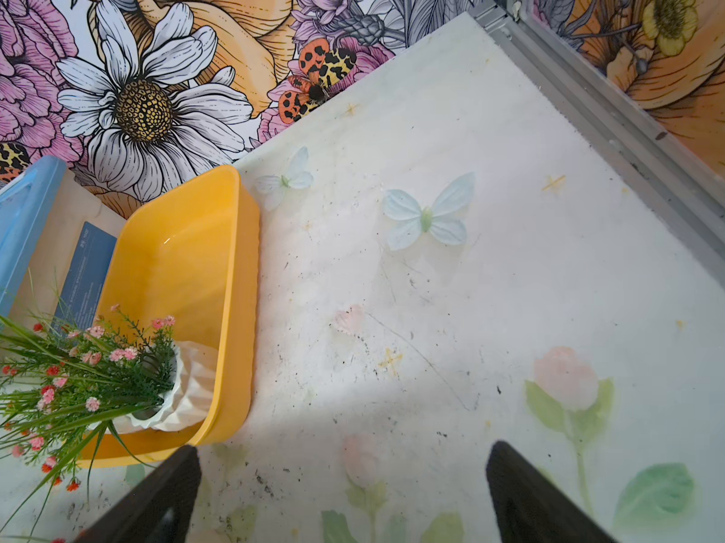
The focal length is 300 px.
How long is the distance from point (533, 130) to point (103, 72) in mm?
588

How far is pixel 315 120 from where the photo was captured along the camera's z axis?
1.693 feet

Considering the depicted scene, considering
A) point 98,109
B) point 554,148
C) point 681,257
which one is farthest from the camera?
point 98,109

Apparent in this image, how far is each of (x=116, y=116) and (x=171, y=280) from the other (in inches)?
10.48

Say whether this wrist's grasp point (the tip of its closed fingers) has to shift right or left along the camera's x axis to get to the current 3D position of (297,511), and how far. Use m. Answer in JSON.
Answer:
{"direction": "left", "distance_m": 0.056}

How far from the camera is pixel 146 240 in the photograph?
0.50 metres

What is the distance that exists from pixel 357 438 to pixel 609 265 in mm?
262

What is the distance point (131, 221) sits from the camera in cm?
47.7

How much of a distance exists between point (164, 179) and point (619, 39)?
0.71 meters

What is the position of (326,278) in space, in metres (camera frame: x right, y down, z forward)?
(-0.045, 0.010, 0.371)

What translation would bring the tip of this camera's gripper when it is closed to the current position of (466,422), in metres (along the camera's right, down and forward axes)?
(0.093, 0.066, 0.167)

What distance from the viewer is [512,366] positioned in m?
0.27

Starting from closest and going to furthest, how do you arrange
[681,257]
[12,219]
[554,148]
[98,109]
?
[681,257]
[554,148]
[12,219]
[98,109]

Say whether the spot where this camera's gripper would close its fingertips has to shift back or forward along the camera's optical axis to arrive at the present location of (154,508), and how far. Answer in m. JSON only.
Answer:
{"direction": "back", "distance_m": 0.027}

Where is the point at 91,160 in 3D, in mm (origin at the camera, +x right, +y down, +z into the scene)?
(-489, -187, 518)

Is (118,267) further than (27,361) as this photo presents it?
Yes

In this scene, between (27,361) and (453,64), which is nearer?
(27,361)

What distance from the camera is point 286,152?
1.674 feet

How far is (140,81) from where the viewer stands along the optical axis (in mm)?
452

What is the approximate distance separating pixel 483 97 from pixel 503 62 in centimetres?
5.4

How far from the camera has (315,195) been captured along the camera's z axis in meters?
0.44

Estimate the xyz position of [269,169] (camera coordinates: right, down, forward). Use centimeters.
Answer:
(-15.9, -15.9, 50.9)

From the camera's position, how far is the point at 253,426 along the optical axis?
327mm

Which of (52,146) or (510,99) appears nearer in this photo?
(510,99)

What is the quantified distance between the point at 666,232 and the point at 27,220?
67.5 centimetres

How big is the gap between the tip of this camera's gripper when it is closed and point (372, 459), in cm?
21.0

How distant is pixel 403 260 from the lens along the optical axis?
0.34 m
